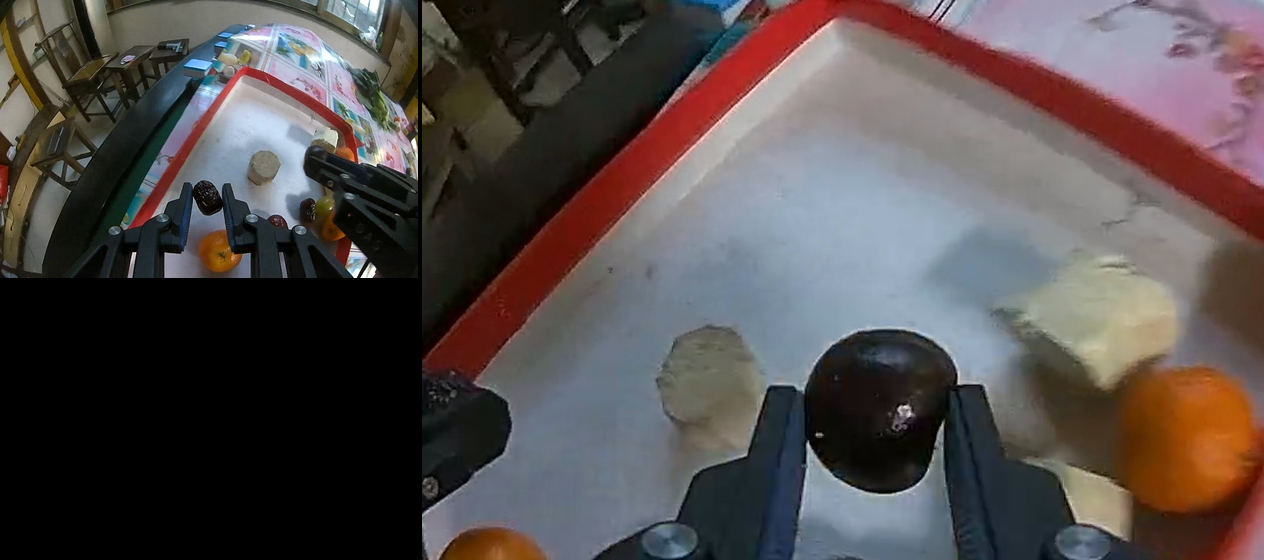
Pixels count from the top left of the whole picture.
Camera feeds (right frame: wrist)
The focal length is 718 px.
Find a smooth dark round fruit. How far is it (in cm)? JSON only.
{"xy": [879, 409], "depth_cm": 10.8}
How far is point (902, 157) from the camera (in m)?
0.218
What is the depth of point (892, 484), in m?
0.112
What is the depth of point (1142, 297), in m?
0.147
